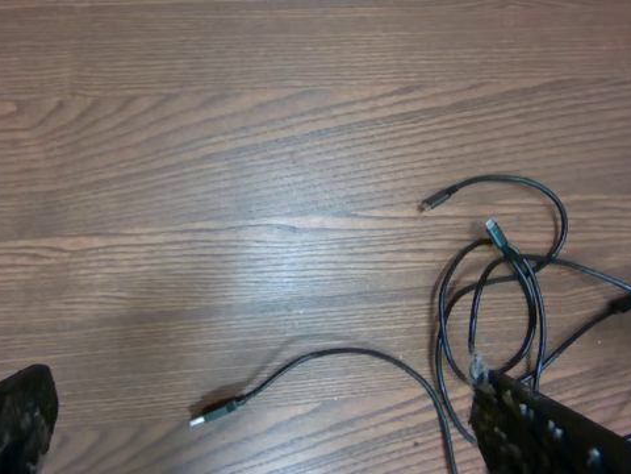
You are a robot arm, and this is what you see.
Prompt: I want to touch the small plug at (228, 406). How should I move, in my own frame?
Response: 32 mm to the left, 205 mm down and 183 mm forward to reach the small plug at (228, 406).

